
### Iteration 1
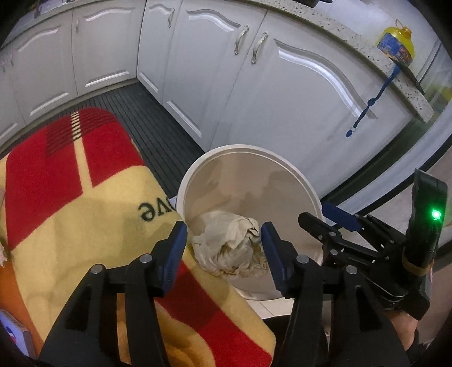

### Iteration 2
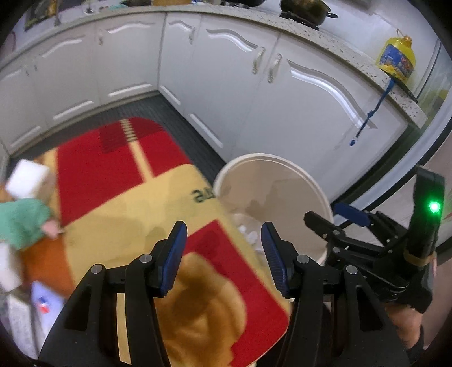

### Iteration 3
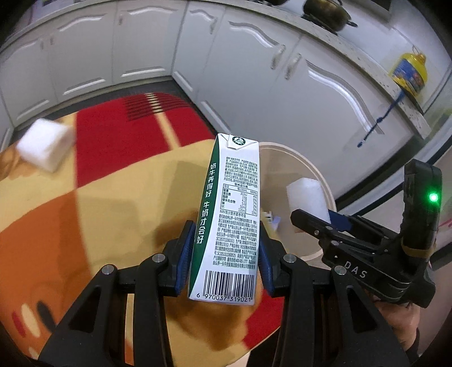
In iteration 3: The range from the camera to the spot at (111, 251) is 127 millimetres.
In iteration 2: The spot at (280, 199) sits 460 millimetres from the camera.
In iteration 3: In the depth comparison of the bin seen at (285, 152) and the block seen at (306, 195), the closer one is the block.
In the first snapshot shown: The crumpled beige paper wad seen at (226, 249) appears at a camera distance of 120 millimetres.
